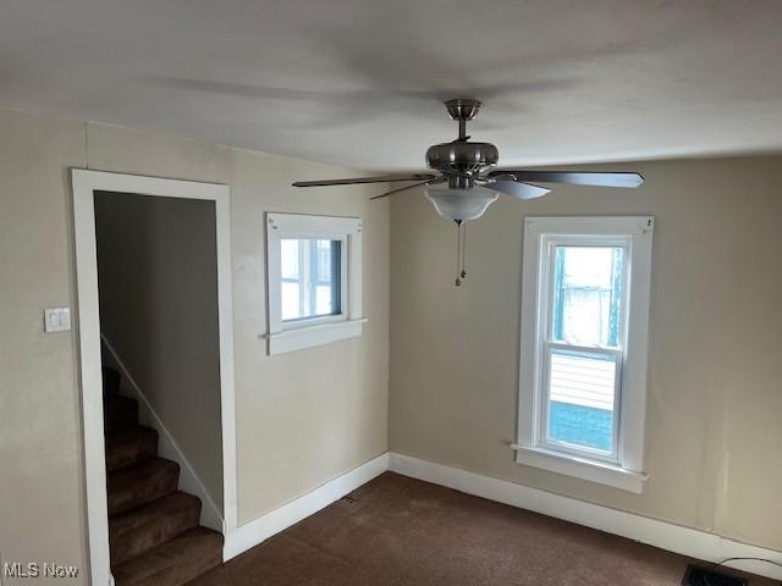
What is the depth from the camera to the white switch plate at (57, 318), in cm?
252.5
